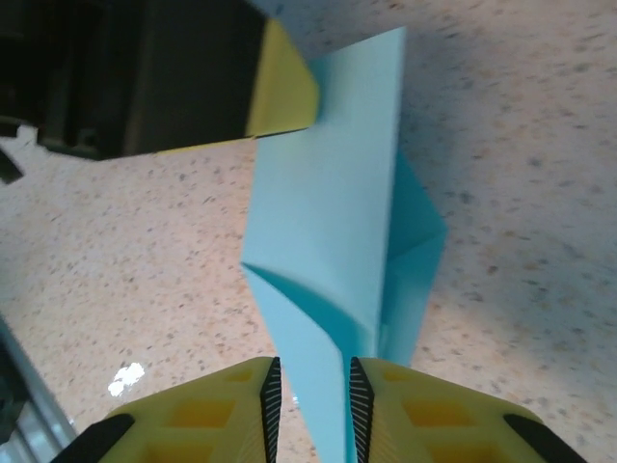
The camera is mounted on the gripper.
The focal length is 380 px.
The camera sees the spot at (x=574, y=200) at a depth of 13.1 cm.
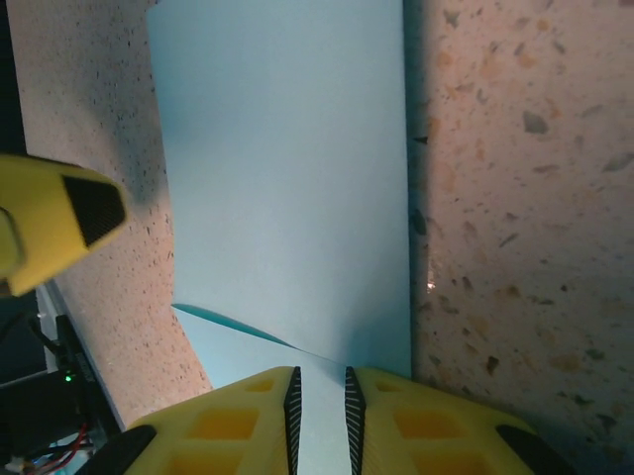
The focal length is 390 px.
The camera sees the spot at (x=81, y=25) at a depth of 22.1 cm.
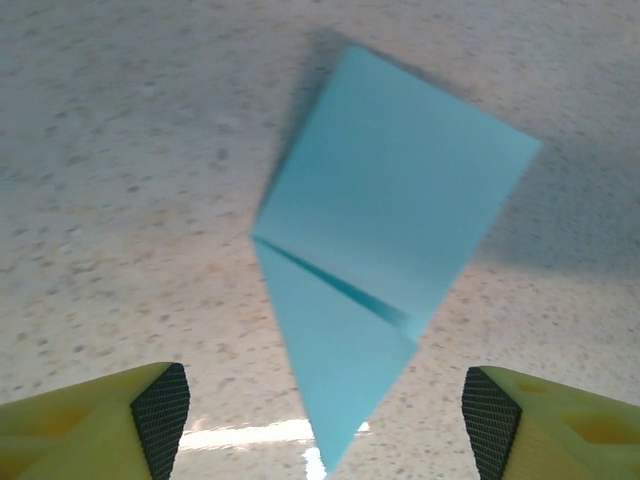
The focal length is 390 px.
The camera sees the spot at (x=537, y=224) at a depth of 25.7 cm.
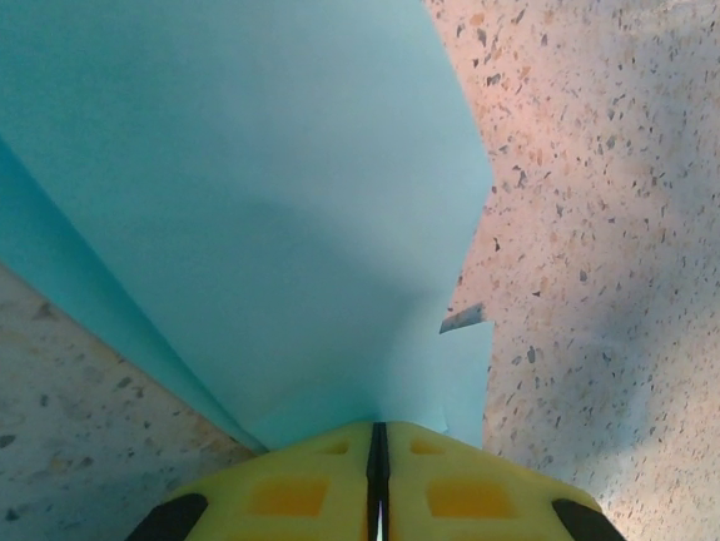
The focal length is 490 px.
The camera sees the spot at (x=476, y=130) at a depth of 9.4 cm.
